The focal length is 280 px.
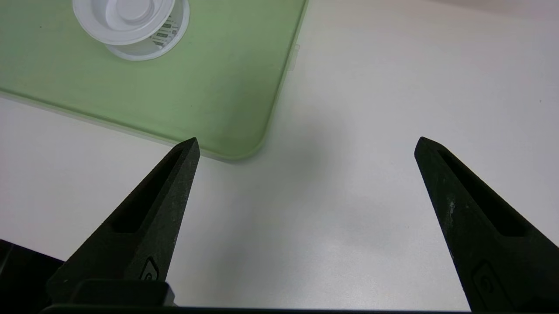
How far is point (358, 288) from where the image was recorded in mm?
260

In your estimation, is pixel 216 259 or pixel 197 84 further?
pixel 197 84

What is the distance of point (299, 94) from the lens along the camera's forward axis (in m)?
0.295

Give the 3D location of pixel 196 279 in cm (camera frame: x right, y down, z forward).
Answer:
(-8.1, 11.5, 26.9)

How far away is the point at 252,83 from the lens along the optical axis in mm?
298

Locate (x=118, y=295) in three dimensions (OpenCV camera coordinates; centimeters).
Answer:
(-3.0, 2.5, 5.2)

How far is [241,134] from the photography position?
0.949 ft

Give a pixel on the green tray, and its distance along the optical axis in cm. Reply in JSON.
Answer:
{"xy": [227, 87], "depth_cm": 29.8}

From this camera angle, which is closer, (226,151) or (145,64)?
(226,151)

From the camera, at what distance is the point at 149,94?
302 mm

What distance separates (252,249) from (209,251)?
0.138 ft

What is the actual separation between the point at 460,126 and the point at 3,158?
0.477 metres

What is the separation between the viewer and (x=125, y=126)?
0.298m

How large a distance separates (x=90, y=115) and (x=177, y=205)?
27.8 cm

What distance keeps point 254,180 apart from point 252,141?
0.039 m

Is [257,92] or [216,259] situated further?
[257,92]

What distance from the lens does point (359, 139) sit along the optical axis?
0.284 meters

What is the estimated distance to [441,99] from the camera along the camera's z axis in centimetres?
28.6

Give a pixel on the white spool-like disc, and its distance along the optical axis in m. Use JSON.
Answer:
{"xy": [131, 22], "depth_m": 0.293}
